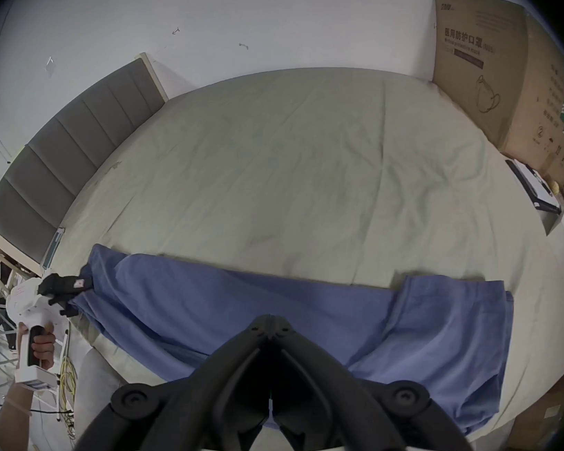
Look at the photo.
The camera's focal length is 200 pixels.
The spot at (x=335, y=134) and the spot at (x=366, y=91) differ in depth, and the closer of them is the spot at (x=335, y=134).
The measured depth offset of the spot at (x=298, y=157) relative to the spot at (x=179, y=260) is nine centimetres.
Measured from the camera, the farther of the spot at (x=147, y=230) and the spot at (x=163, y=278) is the spot at (x=147, y=230).
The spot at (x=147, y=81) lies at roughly seventy-five centimetres from the camera.
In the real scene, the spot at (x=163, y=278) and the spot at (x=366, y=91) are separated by seventy centimetres, point to point.
